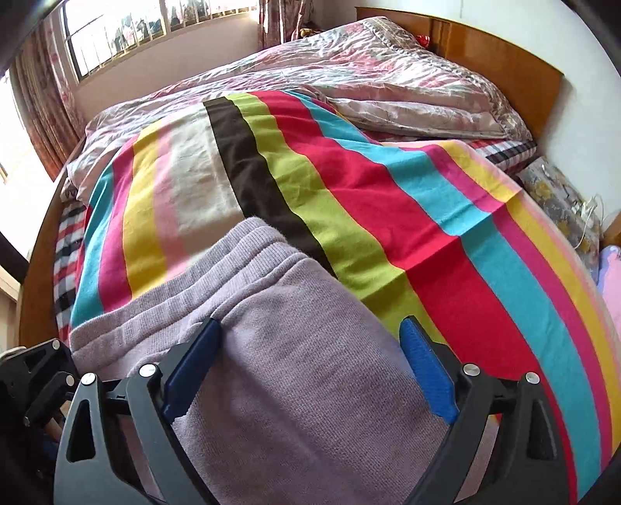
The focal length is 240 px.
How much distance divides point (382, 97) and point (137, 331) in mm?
849

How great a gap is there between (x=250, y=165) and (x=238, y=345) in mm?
190

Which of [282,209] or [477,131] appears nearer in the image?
[282,209]

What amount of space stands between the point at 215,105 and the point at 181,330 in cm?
35.6

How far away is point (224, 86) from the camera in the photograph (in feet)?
2.65

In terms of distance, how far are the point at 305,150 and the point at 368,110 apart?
0.47 meters

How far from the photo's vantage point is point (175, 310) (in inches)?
4.70

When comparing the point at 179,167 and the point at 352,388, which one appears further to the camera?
the point at 179,167

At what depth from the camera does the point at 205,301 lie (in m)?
0.12

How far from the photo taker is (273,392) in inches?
3.64

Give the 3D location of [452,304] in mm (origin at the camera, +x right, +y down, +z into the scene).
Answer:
(106, 37, 158)

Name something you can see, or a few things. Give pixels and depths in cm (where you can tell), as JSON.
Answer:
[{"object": "ribbed waistband", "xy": [217, 288], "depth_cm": 12.4}, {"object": "crumpled floral quilt", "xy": [380, 78]}]

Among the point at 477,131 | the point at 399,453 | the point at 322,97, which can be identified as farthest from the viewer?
the point at 477,131

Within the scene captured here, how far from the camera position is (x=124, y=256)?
7.33 inches

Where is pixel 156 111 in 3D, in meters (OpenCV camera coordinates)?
(-0.680, -0.631, 0.727)

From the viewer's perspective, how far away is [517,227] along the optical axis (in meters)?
0.20

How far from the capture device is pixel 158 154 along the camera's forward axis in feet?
0.85

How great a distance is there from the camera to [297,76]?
0.83m
